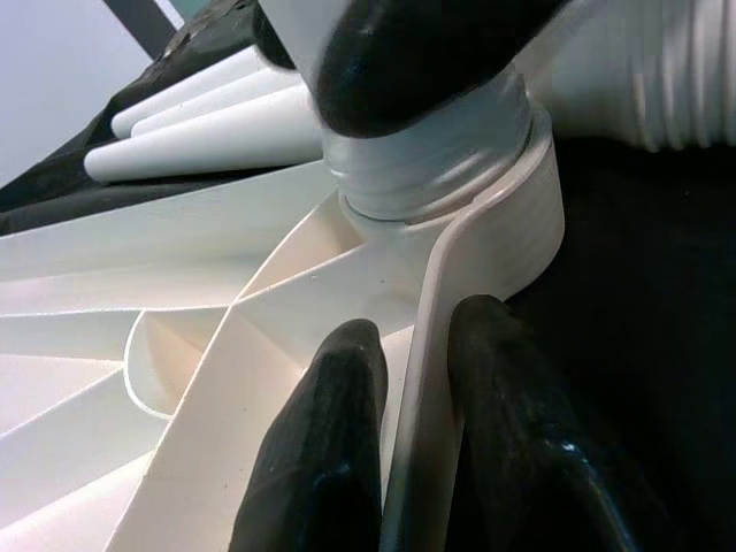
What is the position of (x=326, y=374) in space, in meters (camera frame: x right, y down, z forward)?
(-0.007, 0.016, 0.072)

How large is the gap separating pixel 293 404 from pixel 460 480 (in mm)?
42

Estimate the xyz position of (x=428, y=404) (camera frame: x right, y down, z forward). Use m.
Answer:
(0.010, 0.023, 0.083)

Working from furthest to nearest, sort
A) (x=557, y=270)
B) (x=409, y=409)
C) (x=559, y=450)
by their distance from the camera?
(x=557, y=270) > (x=409, y=409) > (x=559, y=450)

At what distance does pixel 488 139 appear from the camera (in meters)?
0.09

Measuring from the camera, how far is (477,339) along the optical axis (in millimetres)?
79

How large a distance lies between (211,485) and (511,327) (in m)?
0.08

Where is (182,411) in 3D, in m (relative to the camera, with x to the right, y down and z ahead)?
(-0.048, 0.035, 0.118)

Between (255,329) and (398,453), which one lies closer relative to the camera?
(398,453)

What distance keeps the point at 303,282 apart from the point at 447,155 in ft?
0.19

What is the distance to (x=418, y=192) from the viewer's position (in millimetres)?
98

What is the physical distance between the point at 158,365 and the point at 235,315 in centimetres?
3.5

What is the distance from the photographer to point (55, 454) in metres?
0.16

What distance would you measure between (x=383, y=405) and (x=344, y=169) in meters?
0.05

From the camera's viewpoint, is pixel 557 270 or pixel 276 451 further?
pixel 557 270

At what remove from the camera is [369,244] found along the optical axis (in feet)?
0.39

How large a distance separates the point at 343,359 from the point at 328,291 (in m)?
0.06

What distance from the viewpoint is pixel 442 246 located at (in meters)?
0.09

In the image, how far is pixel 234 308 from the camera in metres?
0.14

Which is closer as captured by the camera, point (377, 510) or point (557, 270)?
point (377, 510)

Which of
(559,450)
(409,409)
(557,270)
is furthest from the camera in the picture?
(557,270)

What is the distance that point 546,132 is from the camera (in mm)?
100

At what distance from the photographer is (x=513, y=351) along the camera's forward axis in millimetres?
72
